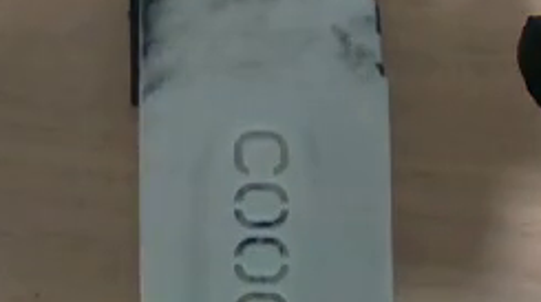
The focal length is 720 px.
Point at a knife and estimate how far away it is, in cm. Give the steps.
Location: (255, 14)
Edge pixels: (134, 51), (381, 44)
Span in the image = √((381 − 134)² + (51 − 44)²) = 247 px
Real span ≈ 4.2 cm
Depth = focal length × real span / span in the image = 720 × 4.2 / 247 = 12.2 cm
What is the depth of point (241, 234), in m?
0.115
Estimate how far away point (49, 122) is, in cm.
13.2
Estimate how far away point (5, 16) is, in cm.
13.6
